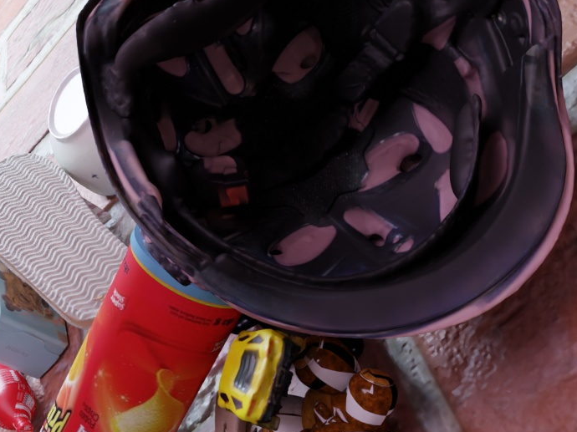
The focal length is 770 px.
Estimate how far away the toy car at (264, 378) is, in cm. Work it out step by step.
Edge pixels: (271, 328), (243, 421)
Physical size: about 5.2 cm
Apparent size = sqrt((271 - 243)^2 + (421 - 328)^2) = 97 px
Distance = focal length * physical size / apparent size = 770 * 5.2 / 97 = 41.3 cm
